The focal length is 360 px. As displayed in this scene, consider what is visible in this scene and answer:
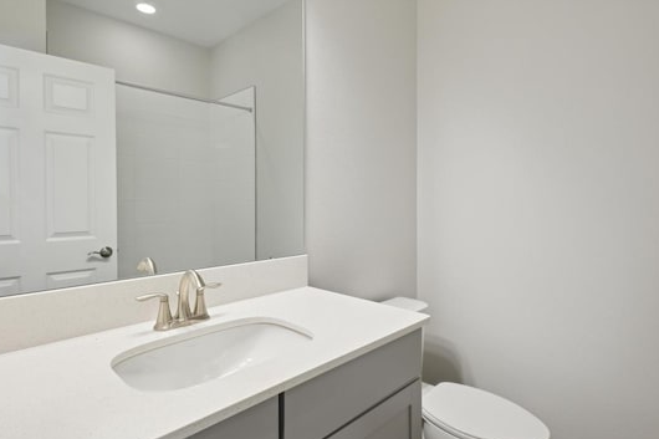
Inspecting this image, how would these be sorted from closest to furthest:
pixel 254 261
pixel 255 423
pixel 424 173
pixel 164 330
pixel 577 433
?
pixel 255 423 → pixel 164 330 → pixel 254 261 → pixel 577 433 → pixel 424 173

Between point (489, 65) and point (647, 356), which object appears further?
point (489, 65)

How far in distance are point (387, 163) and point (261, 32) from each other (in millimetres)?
836

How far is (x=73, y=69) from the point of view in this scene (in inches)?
34.2

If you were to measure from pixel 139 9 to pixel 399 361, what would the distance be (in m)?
1.20

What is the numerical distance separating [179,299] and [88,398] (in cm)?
37

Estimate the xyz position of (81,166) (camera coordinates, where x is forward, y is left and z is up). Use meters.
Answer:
(0.88, 0.62, 0.13)

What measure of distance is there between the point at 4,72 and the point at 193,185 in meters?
0.50

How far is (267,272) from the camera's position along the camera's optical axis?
1265 millimetres

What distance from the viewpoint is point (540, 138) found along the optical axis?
1.52 metres

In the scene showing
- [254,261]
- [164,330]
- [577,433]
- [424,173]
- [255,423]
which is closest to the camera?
[255,423]

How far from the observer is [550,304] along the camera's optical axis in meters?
1.54

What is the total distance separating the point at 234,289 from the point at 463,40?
1.58 meters

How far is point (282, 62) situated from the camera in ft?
4.37

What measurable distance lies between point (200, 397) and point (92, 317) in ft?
1.56

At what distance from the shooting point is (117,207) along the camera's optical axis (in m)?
0.95

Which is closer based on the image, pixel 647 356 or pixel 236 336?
pixel 236 336

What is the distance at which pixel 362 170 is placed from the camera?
1644 millimetres

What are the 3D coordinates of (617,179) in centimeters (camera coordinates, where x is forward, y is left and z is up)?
(135, -108, 15)

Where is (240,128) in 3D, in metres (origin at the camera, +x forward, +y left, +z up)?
(1.23, 0.31, 0.32)

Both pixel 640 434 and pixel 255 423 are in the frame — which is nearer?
pixel 255 423

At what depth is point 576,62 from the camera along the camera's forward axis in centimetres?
142

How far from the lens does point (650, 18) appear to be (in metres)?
1.26
